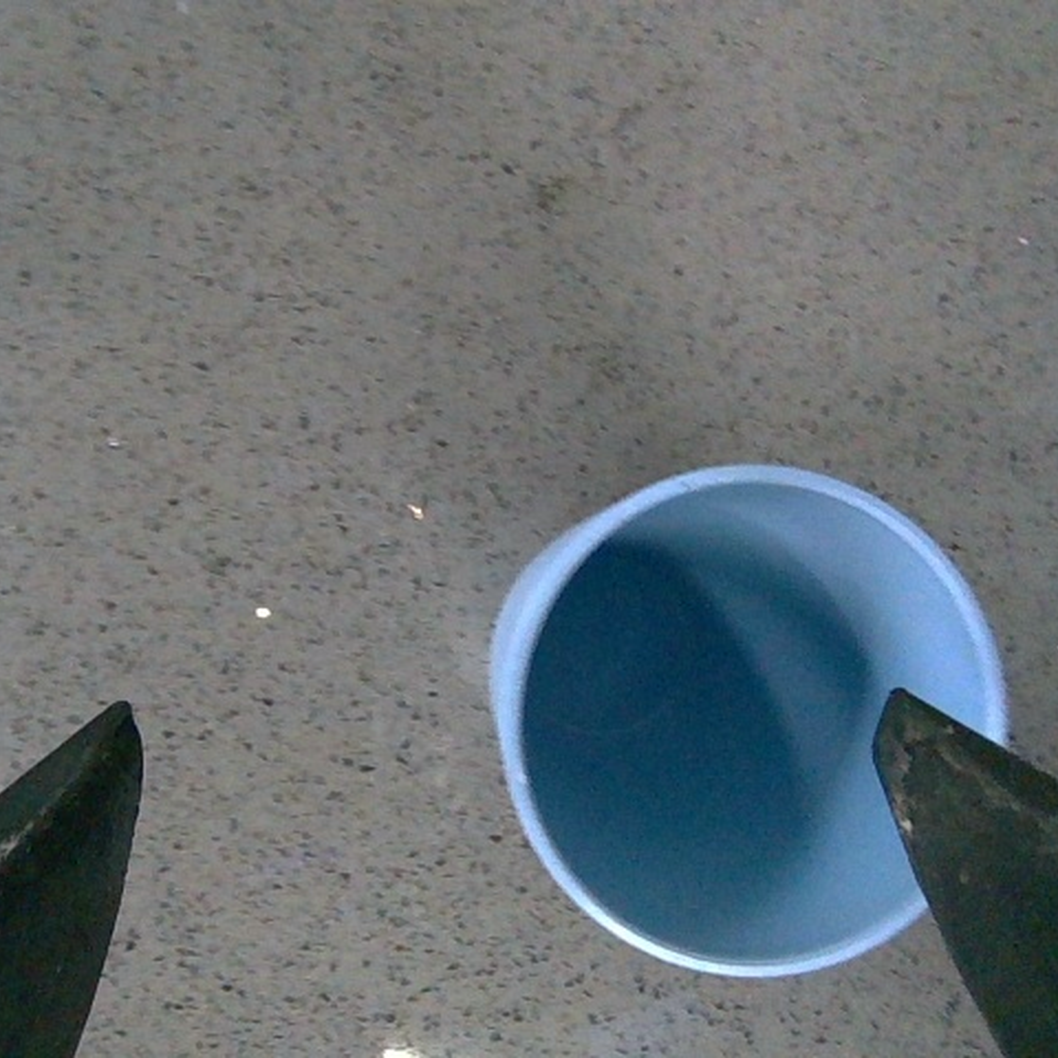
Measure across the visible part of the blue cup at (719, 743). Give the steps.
Actual size ≈ 7.7 cm
Endpoints: (628, 940), (842, 483)
Size in pixels = √((842 - 628)² + (940 - 483)²) = 505 px
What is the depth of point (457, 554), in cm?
23.6
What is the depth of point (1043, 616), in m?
0.241
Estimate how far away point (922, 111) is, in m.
0.250
